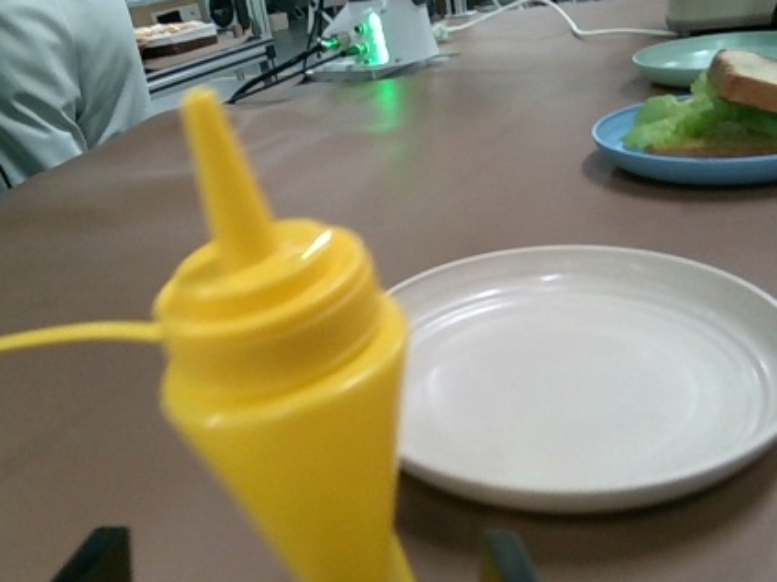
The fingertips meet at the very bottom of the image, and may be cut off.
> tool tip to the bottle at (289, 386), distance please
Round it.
6 centimetres
